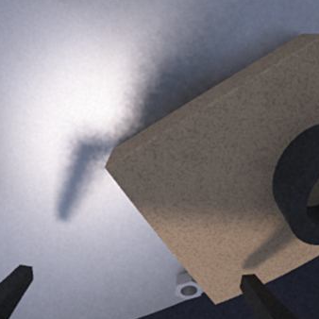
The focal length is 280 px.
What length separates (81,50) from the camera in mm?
109

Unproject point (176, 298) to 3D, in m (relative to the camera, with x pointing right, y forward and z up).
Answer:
(0.013, 0.171, -0.094)

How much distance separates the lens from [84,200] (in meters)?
0.140

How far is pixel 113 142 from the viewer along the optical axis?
0.127 metres

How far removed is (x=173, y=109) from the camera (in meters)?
0.120

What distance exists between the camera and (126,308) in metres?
0.177

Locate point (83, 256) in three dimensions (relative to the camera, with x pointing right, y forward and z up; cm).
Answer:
(-4.5, 15.7, -5.9)

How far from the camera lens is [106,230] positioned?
0.484 ft

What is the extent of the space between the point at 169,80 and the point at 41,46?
59mm

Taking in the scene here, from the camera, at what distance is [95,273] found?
0.533 ft

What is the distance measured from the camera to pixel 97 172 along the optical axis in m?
0.133

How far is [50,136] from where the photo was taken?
126 millimetres

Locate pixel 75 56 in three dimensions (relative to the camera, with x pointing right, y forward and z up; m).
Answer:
(-0.036, 0.110, 0.045)
